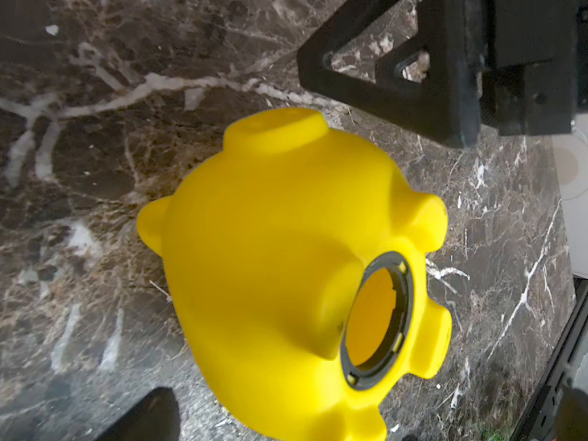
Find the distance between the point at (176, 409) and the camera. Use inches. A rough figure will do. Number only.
4
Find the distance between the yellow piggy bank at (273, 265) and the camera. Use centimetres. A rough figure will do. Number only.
11
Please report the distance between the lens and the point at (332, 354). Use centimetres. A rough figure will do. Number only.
11
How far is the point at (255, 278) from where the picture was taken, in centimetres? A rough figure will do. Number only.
11
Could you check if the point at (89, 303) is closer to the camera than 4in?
no
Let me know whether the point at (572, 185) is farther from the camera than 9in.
yes
